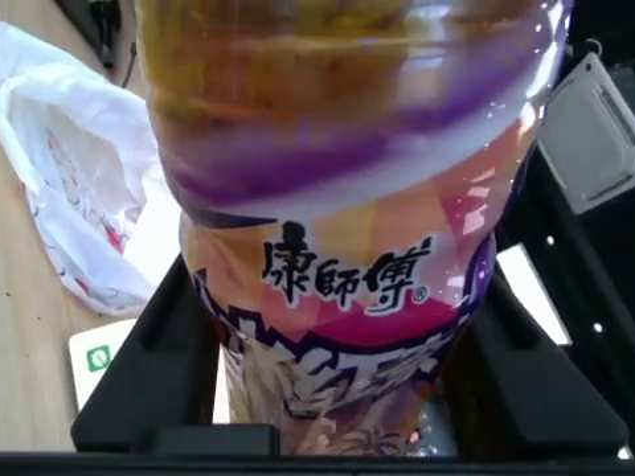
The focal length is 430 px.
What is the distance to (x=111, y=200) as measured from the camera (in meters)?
0.565

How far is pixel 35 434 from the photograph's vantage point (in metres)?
0.267

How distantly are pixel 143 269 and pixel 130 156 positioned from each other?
0.561 feet

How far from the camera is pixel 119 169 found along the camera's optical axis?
59.2cm

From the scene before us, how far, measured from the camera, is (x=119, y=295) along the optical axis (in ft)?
1.373

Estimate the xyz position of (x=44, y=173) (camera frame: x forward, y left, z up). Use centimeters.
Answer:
(39.4, 25.5, 6.0)

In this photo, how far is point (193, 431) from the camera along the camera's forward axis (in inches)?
2.62

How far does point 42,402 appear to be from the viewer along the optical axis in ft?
0.932

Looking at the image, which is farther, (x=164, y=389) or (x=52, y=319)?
(x=52, y=319)

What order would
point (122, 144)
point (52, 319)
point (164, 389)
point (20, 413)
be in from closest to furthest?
1. point (164, 389)
2. point (20, 413)
3. point (52, 319)
4. point (122, 144)

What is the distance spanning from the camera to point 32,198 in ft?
1.087

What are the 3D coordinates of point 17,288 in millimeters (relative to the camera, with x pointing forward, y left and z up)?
(305, 218, -37)

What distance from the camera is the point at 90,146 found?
0.545 meters

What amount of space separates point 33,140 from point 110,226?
0.541 ft

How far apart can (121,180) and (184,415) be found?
0.587 metres

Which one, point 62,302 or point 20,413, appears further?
point 62,302

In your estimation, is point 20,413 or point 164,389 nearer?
point 164,389

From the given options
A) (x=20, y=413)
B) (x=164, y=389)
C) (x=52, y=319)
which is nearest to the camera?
(x=164, y=389)

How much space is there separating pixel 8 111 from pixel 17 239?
112 mm

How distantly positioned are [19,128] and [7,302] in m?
0.167

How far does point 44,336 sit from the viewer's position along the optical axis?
0.312m

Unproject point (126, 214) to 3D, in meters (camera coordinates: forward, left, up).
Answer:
(0.577, 0.259, 0.031)
